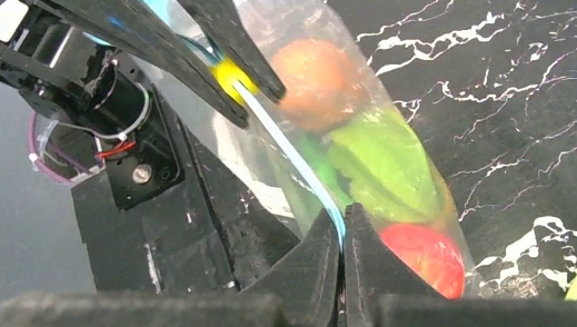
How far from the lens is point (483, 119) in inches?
15.18

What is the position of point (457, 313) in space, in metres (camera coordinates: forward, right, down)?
(0.033, 0.012, 0.011)

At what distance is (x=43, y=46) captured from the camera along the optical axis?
15.21 inches

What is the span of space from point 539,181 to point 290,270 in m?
0.32

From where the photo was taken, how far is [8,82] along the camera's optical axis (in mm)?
407

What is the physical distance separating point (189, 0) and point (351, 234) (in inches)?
2.91

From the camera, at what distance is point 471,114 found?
39.1 centimetres

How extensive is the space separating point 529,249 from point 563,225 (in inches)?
1.22

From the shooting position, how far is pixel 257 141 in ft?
0.51

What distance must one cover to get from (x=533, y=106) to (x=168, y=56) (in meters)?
0.34

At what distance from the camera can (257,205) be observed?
431 millimetres

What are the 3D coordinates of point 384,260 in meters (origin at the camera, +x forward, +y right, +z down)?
(0.096, 0.019, 0.020)

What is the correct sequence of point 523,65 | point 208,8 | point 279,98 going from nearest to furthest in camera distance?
point 208,8 → point 279,98 → point 523,65

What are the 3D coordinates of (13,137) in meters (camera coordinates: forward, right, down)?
(0.569, -0.300, -0.029)

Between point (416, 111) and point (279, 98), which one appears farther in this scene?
point (416, 111)

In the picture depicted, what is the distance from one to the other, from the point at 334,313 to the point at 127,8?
0.313 feet

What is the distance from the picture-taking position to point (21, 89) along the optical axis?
0.40 meters

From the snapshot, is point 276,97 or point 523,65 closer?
point 276,97

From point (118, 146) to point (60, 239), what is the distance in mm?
103

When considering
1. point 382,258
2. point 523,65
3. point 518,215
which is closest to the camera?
point 382,258

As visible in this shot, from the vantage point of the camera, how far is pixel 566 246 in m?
0.33

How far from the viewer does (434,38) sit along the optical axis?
431mm

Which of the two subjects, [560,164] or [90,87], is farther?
[90,87]
